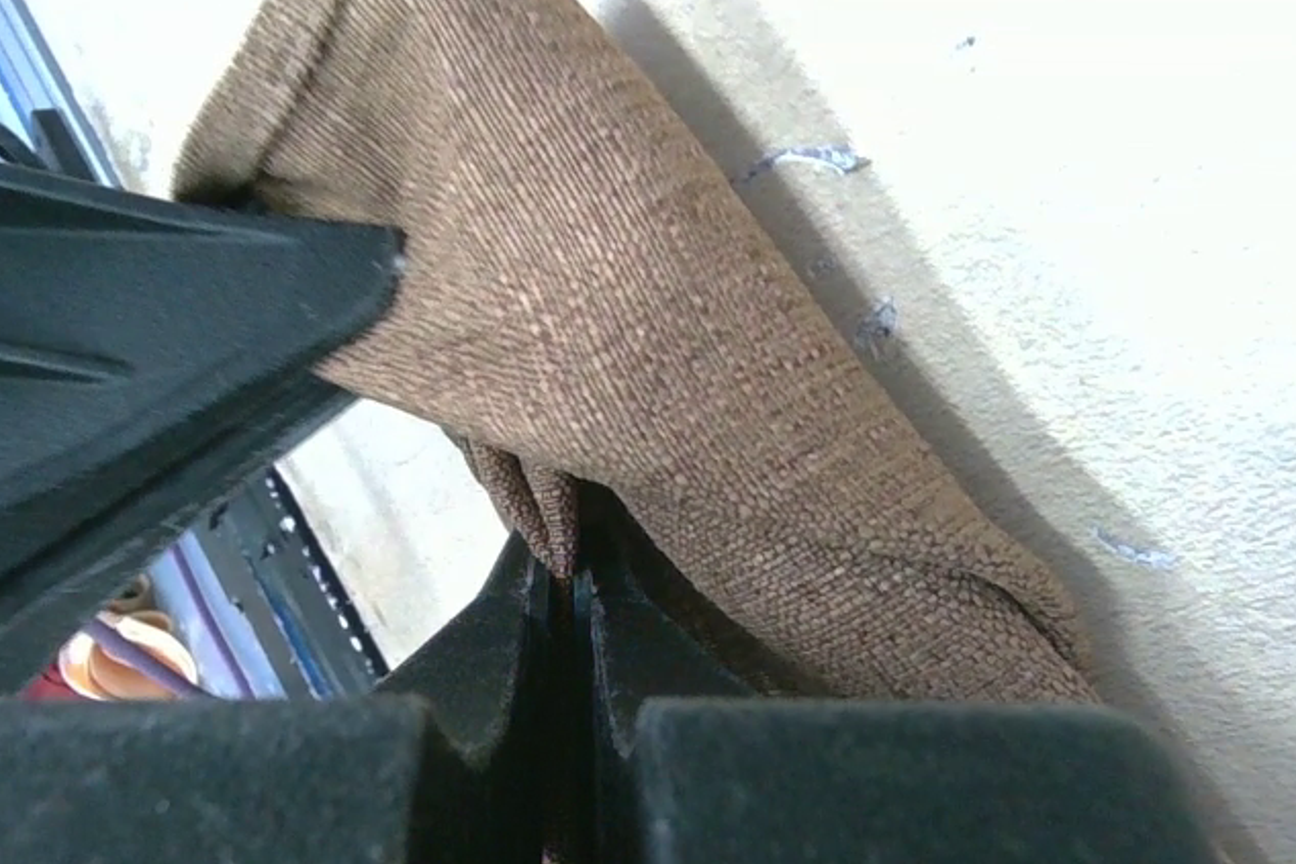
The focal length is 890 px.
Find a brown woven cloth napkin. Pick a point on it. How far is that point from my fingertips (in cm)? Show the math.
Where the fingertips would meet: at (563, 541), depth ≈ 15.0 cm
Brown woven cloth napkin: at (608, 338), depth ≈ 9.9 cm
Forward = object depth - fingertip depth = 9.9 - 15.0 = -5.1 cm
Right of the fingertips ≈ 0.6 cm
Down from the fingertips ≈ -2.8 cm
Straight-line distance = √(forward² + right² + down²) = √((-5.1)² + 0.6² + (-2.8)²) = 5.8 cm
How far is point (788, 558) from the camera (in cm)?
10.1
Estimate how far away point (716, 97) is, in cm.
11.8
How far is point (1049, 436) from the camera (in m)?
0.098
